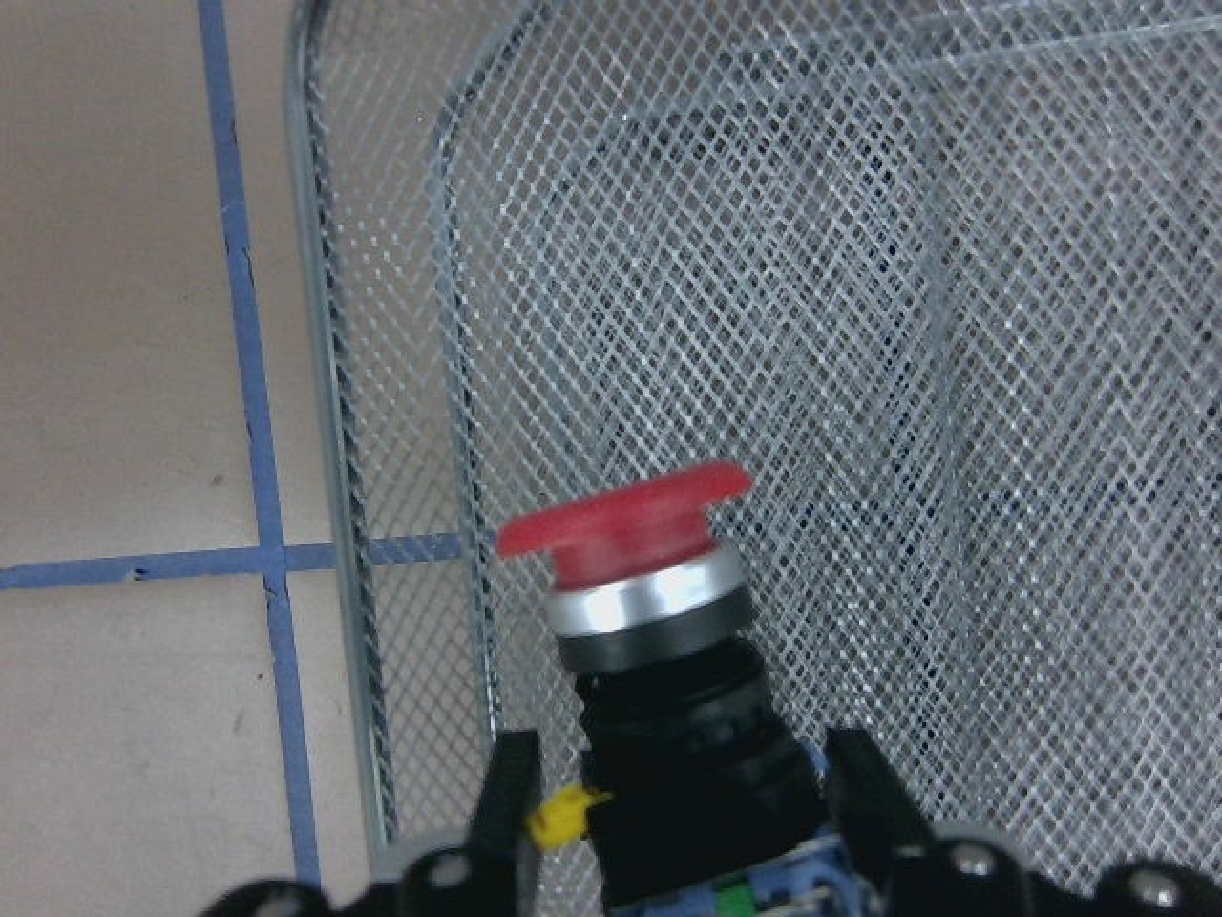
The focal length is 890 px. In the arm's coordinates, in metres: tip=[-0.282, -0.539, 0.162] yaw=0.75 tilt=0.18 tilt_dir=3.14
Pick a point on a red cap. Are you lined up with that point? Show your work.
Red cap: at (646, 526)
Going straight down, the gripper lands at: (685, 750)
Gap right in the image ~ -0.007 m
Gap up in the image ~ 0.044 m
Image right, in the arm's axes = (cos(yaw), sin(yaw)) = (cos(0.75), sin(0.75)) = (0.732, 0.682)
Image up, in the arm's axes = (-sin(yaw), cos(yaw)) = (-0.682, 0.732)
Move = gap right * image right + gap up * image up = -0.007 * (0.732, 0.682) + 0.044 * (-0.682, 0.732) = (-0.035, 0.027) m
Goal = tip + move = (-0.282, -0.539) + (-0.035, 0.027) = (-0.317, -0.512) m
Distance to move = sqrt((-0.035)**2 + 0.027**2) = 0.044 m
Lined up (within 0.02 m)? 0.044 >= 0.02, so no
